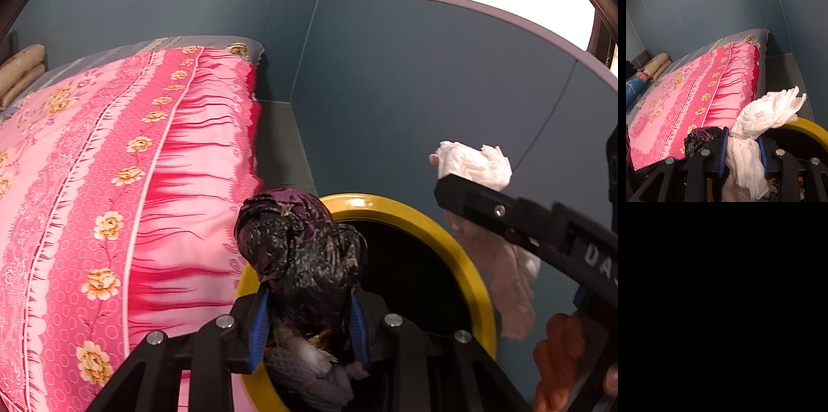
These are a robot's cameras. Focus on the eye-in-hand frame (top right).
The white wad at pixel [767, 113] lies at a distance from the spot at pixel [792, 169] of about 49 mm.
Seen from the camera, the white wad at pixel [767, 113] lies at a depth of 93 mm.
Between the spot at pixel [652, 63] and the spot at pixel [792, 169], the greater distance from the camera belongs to the spot at pixel [652, 63].
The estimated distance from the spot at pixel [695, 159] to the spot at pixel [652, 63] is 2161 mm.
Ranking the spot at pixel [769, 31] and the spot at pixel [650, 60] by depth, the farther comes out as the spot at pixel [650, 60].
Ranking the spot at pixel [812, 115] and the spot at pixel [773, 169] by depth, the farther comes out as the spot at pixel [812, 115].
